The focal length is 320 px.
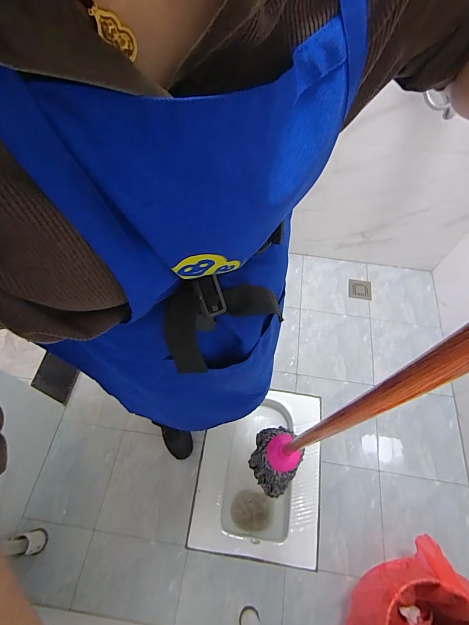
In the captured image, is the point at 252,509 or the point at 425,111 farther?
the point at 252,509

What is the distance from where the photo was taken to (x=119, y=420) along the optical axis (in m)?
1.085

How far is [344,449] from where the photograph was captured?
1.074 metres

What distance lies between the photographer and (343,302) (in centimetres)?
137.0

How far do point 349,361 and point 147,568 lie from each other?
36.49 inches

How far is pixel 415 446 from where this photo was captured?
1.092 m

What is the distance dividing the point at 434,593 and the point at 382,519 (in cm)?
26.2

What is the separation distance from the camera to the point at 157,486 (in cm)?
101.8

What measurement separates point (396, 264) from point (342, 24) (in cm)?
145.5

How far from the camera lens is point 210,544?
93.9 centimetres

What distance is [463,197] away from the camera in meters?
1.124

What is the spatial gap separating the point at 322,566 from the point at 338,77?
1141 mm

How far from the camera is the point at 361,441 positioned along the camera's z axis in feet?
3.571

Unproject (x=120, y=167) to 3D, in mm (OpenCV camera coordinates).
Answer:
(-50, -64, 142)

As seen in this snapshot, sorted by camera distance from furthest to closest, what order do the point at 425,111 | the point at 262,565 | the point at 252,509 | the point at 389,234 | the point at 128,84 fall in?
1. the point at 389,234
2. the point at 252,509
3. the point at 262,565
4. the point at 425,111
5. the point at 128,84

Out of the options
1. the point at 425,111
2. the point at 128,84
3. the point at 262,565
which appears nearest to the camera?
the point at 128,84

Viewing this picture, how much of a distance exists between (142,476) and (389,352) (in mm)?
985

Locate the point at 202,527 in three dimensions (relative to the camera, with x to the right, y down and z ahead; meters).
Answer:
(-0.096, 0.640, 0.962)

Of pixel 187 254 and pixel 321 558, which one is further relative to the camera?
pixel 321 558

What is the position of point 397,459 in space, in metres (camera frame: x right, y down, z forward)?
(0.538, 0.487, 1.070)

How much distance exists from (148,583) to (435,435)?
994mm

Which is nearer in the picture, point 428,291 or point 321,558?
point 321,558

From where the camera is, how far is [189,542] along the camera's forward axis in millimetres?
935
